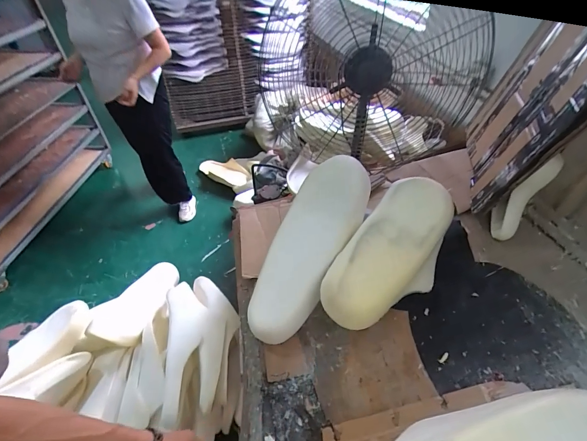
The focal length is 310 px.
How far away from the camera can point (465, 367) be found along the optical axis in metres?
0.628

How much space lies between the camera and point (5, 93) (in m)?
2.060

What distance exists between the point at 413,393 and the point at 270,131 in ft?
6.322

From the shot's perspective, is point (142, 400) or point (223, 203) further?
point (223, 203)

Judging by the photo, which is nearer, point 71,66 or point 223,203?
point 71,66

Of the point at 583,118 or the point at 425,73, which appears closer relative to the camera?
the point at 583,118

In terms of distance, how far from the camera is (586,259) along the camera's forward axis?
753 millimetres

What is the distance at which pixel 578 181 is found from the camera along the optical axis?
0.754 m

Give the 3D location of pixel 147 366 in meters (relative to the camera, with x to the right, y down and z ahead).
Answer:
(-0.499, 0.497, 1.070)

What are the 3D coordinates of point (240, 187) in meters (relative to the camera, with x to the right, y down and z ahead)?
(-0.354, -0.219, 2.091)

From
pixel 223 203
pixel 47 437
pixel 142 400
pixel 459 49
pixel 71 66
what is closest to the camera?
pixel 47 437

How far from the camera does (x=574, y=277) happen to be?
73.9 centimetres

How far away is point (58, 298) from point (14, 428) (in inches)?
66.70

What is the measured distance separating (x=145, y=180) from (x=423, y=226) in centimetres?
192.9

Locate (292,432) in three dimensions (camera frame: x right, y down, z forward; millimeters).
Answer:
(-2, 392, 582)

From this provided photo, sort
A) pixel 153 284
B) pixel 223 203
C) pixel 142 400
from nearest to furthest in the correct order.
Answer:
pixel 142 400
pixel 153 284
pixel 223 203

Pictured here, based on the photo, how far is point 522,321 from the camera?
68.7 cm

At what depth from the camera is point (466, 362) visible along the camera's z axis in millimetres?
634

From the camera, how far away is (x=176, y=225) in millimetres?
2066

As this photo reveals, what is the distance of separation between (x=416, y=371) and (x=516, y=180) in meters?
0.510

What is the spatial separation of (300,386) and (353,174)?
1.679 ft

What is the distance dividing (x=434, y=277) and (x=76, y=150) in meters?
2.657

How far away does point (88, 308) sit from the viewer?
1.254m
